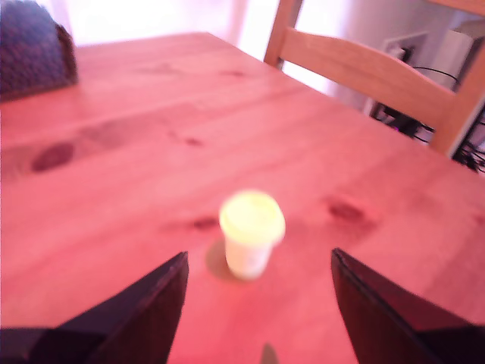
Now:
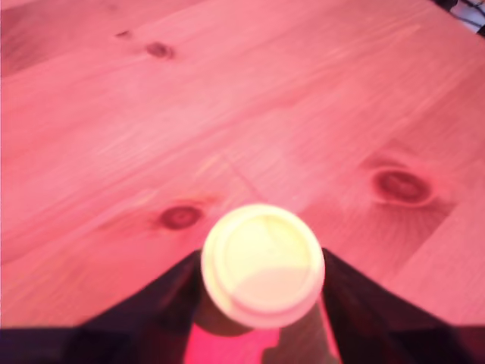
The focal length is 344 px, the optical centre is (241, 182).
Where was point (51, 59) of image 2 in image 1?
[130, 146]
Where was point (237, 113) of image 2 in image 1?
[239, 173]
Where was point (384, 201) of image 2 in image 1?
[334, 220]
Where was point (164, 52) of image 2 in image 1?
[195, 143]
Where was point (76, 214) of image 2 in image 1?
[144, 219]
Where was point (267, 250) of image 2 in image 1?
[252, 211]
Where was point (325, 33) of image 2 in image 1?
[295, 133]
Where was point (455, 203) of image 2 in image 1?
[381, 222]
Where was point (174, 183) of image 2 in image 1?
[201, 206]
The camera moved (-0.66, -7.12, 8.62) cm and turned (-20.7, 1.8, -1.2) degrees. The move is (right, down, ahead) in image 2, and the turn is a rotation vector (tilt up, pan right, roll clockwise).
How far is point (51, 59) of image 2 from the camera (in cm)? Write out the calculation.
In image 1: (130, 146)
Lens distortion: small
Without the rotation = (130, 146) rotated by (20.7, -1.8, 1.2) degrees = (107, 5)
Disparity in x = 107 - 51 = 56 px
Pixels from centre = 107 - 241 = -134 px
Depth = (focal length × move right - pixels from centre × move ahead) / disparity = (344 × (-0.66) - (-134) × 8.62) / 56 = (-227.04 - (-1155.08)) / 56 = 928.04 / 56 = 16.6 cm
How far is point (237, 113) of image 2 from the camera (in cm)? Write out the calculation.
In image 1: (239, 173)
Lens distortion: small
Without the rotation = (239, 173) rotated by (20.7, -1.8, 1.2) degrees = (229, 41)
Disparity in y = 41 - 113 = -72 px
Pixels from centre = 41 - 182 = -141 px
Depth = (focal length × move down - pixels from centre × move ahead) / disparity = (344 × (-7.12) - (-141) × 8.62) / (-72) = (-2449.28 - (-1215.42)) / (-72) = -1233.86 / (-72) = 17.1 cm
